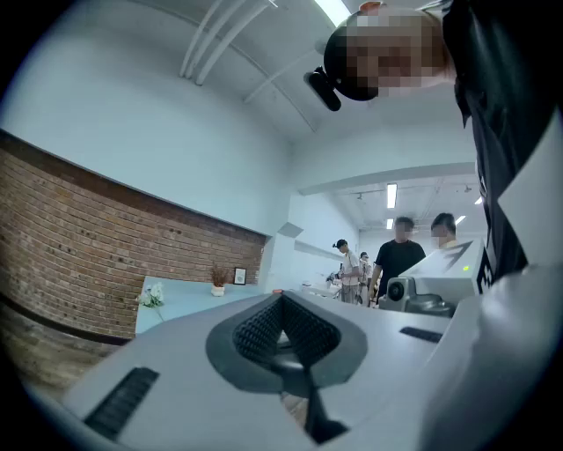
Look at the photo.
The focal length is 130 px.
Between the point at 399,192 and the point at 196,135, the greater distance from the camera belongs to the point at 399,192.
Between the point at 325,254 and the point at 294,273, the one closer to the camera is the point at 294,273.
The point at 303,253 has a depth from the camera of 2.62 m.
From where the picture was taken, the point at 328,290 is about 1.95 m away.
